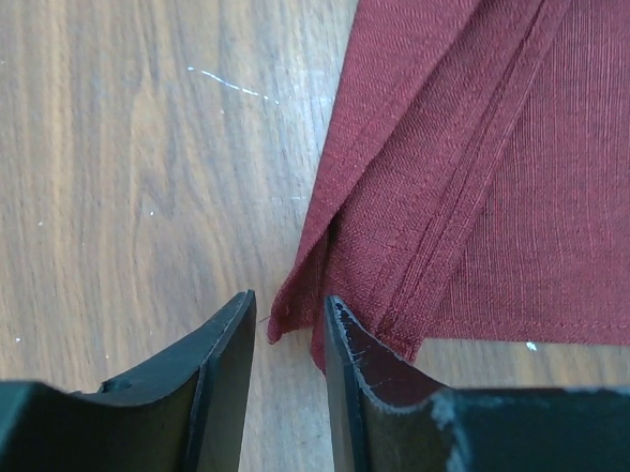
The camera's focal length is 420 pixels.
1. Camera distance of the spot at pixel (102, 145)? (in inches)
approx. 7.5 inches
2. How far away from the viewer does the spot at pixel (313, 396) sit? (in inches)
approx. 7.0 inches
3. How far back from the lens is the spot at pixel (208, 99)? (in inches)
approx. 7.2 inches
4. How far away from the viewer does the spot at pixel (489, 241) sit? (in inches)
approx. 6.5 inches
